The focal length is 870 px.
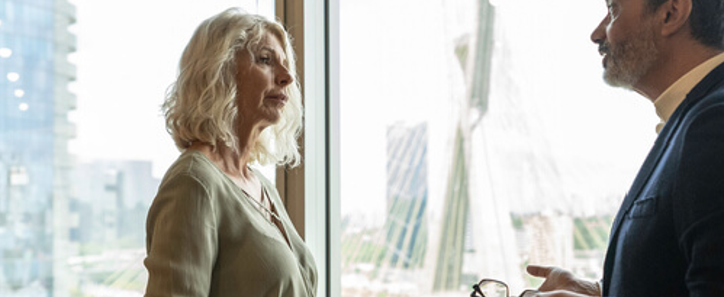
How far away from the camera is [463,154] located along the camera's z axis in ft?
9.06

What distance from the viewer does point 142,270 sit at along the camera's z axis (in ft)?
10.6

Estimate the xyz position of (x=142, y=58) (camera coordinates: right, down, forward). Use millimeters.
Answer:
(-823, -338, 3285)

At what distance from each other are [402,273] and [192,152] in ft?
3.42

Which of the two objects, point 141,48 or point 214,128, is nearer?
point 214,128

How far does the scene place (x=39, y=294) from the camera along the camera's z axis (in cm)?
347

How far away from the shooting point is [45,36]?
352cm

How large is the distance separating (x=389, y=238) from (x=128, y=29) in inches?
51.5

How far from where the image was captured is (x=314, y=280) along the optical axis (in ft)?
7.26

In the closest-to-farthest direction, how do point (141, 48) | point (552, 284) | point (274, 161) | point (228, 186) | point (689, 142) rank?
point (689, 142)
point (552, 284)
point (228, 186)
point (274, 161)
point (141, 48)

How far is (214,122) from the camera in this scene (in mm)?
2072

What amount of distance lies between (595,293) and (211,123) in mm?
953

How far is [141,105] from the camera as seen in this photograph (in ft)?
10.8

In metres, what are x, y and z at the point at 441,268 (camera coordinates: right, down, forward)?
(0.25, 0.38, 2.78)

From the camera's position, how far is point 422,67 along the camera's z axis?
9.27 feet

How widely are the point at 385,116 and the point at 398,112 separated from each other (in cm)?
5

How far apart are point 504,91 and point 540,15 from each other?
0.84 ft

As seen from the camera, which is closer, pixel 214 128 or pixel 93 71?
pixel 214 128

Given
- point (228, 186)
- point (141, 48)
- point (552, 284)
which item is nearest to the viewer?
point (552, 284)

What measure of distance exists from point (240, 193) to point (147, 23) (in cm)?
145

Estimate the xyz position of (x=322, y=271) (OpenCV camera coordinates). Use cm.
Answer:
(-13, 41, 293)

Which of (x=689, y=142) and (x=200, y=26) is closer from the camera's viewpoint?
(x=689, y=142)

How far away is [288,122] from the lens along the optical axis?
2.44m
